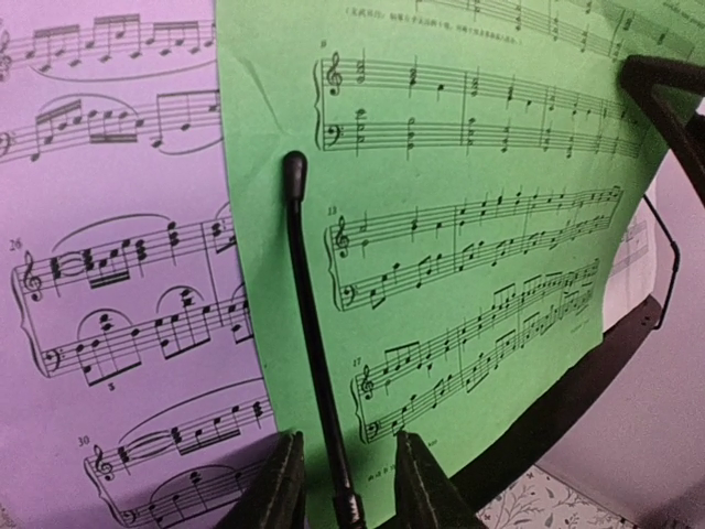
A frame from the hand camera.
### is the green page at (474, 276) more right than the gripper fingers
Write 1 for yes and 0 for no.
1

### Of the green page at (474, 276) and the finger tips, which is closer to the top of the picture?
the green page at (474, 276)

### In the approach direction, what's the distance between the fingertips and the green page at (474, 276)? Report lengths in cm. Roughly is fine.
5

